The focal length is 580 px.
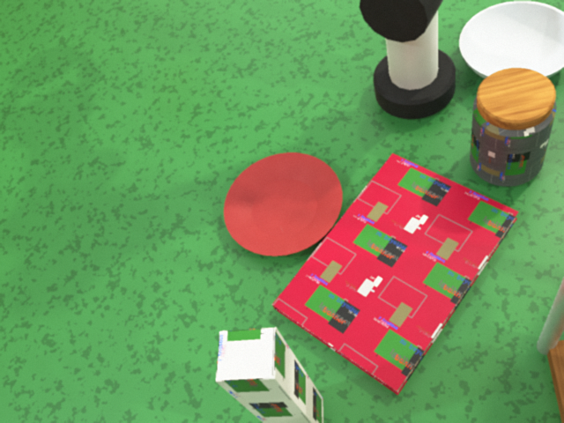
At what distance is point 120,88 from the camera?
2.942ft

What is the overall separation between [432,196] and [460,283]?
0.110 meters

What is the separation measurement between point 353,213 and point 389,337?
5.99 inches

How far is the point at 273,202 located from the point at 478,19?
360 mm

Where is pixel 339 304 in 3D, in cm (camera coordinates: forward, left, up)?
(61.5, -6.1, -9.8)

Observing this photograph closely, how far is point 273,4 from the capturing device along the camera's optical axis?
0.918 meters

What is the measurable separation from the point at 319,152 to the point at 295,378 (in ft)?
1.150

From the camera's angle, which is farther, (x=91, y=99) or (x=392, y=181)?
(x=91, y=99)

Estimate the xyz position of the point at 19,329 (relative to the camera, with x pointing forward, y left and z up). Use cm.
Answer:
(70.8, 31.8, -14.2)

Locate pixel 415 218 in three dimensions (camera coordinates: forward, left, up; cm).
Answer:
(64.8, -14.8, -0.7)

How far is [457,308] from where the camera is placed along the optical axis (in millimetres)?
599

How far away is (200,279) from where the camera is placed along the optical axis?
2.253 ft

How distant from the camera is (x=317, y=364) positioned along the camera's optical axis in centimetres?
60.2

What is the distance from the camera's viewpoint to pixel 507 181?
645mm

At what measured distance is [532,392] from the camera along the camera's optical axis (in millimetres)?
542

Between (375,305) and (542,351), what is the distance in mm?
162

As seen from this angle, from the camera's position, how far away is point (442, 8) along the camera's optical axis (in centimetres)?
82.9

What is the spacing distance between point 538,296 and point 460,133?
0.222 m

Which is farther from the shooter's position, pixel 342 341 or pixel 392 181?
pixel 392 181

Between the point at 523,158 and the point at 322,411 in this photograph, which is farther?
the point at 523,158

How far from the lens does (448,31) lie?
80.3 centimetres

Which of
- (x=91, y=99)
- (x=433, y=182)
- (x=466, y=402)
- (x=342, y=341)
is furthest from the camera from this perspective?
(x=91, y=99)

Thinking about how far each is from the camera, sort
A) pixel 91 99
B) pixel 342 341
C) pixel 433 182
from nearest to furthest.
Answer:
pixel 342 341, pixel 433 182, pixel 91 99
